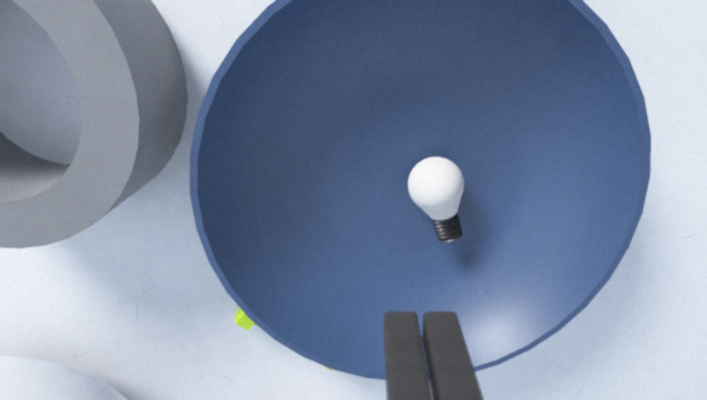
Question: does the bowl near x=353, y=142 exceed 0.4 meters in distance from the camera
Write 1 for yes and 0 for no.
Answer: 0

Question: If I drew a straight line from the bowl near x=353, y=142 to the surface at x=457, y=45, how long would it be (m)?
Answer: 0.060 meters.

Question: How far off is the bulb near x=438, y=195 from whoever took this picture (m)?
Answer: 0.184 meters.

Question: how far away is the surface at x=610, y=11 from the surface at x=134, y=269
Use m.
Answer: 0.251 meters.

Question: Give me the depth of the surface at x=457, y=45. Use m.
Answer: 0.180 meters.

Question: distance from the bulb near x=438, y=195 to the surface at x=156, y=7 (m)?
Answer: 0.141 meters.

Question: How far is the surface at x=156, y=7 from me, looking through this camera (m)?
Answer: 0.184 meters.

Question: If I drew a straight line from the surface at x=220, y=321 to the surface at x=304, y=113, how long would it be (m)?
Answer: 0.124 meters.

